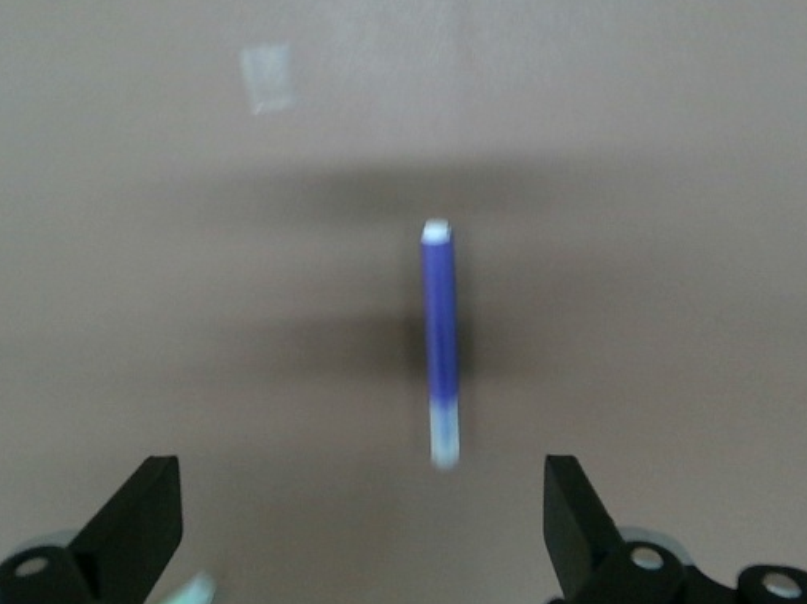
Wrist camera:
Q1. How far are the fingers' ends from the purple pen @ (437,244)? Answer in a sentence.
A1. From the fingertips, the distance to the purple pen comes to 17 centimetres.

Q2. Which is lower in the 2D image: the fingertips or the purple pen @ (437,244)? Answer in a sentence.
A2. The fingertips are lower in the 2D image.

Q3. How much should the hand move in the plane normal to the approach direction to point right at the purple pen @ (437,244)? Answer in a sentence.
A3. Aligning the claw with the purple pen @ (437,244) in the tool frame takes 3 centimetres to the right and 4 centimetres up.

